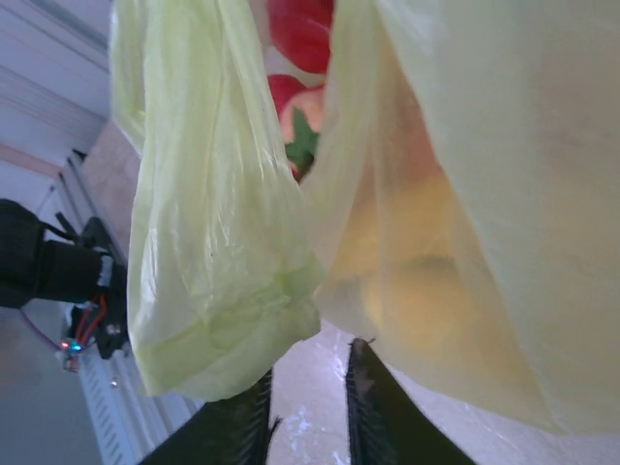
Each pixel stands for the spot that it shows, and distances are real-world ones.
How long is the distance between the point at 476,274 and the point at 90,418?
0.39m

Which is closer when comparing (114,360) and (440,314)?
(440,314)

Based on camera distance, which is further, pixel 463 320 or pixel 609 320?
pixel 463 320

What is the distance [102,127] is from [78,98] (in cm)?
5.7

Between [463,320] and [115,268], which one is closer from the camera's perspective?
[463,320]

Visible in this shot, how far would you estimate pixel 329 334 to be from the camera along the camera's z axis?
245mm

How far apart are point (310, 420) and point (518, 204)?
17.2 cm

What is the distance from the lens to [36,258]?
0.36 meters

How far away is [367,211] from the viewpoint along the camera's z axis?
238mm

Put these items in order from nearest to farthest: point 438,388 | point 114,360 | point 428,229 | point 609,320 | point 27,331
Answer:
point 609,320 → point 438,388 → point 428,229 → point 114,360 → point 27,331

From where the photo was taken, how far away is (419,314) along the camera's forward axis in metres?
0.21

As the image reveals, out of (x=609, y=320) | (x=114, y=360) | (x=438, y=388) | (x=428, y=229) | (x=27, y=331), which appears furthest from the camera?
(x=27, y=331)

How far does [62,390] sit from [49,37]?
1.610ft

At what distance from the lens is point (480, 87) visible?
180 millimetres

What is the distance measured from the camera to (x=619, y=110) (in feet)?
0.54

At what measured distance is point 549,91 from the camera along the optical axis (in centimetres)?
17.7

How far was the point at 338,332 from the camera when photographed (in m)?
0.24

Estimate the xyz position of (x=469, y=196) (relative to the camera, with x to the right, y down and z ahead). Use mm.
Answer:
(81, -17, 191)

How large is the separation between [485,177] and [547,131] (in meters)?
0.03

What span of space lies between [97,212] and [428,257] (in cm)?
45.8

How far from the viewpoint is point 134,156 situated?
1.606 feet

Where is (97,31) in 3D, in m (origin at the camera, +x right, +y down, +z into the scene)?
(-0.324, -0.306, 0.583)

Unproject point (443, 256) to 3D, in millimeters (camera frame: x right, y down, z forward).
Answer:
(76, 15, 215)
